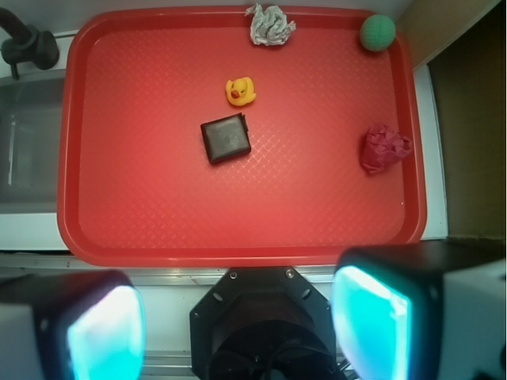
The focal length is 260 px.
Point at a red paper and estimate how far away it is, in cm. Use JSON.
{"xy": [384, 147], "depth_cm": 26.5}
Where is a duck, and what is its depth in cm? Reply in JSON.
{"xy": [240, 91], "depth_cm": 28.0}
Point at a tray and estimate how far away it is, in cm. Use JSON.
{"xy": [159, 230], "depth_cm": 28.9}
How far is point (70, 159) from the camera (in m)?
0.283
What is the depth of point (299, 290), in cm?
24.6
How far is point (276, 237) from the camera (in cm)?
29.1
